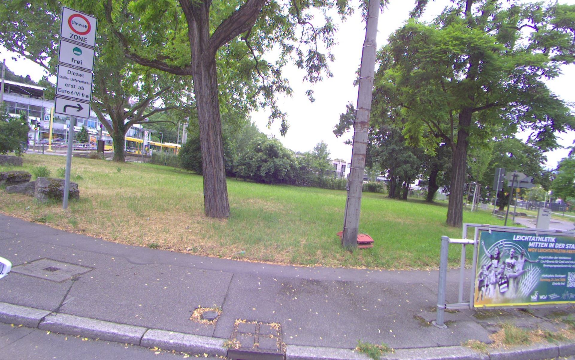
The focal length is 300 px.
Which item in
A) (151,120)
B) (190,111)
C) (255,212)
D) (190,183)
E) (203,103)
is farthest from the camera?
(151,120)

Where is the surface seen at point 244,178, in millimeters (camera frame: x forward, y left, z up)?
(26571, 3969, 802)

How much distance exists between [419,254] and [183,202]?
6617 millimetres

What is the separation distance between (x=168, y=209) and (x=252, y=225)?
240cm

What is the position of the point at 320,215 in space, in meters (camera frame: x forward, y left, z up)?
(9.44, -1.02, -0.84)

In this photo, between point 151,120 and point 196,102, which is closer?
point 196,102

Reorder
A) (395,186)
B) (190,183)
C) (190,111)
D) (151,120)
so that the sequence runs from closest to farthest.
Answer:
(190,183)
(190,111)
(151,120)
(395,186)

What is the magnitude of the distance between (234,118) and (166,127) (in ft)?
29.9

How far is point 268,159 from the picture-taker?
23.9m

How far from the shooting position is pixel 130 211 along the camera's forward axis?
679 cm

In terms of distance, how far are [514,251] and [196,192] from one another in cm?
1041

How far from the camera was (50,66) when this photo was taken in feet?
18.7

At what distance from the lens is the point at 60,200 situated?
658 centimetres

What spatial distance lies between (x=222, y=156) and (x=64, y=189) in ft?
11.8

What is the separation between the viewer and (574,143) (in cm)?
4610

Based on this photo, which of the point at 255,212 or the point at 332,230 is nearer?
the point at 332,230

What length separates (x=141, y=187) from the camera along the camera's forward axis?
35.5ft

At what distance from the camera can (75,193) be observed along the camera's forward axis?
22.6 feet

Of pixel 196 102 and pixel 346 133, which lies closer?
pixel 196 102

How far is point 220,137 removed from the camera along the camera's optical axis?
696 cm

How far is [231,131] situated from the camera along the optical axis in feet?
87.2

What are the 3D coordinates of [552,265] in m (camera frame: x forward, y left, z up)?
(3.77, -3.37, -0.95)

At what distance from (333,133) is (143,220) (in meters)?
24.3
